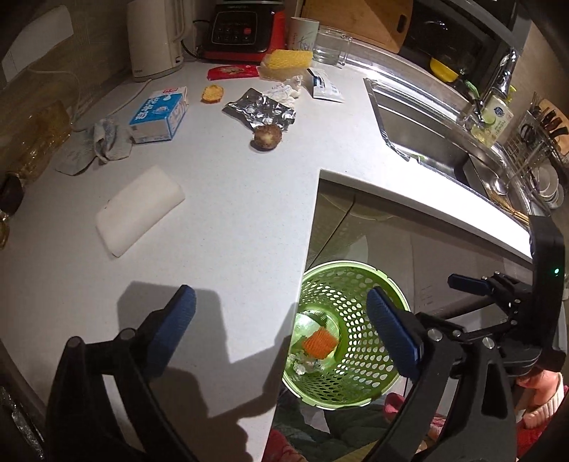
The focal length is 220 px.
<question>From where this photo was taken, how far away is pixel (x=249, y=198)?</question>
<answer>Depth: 23.2cm.</answer>
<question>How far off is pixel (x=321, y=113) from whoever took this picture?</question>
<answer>Roughly 34.1cm.</answer>
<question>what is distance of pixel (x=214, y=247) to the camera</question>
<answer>Roughly 20.1cm.</answer>
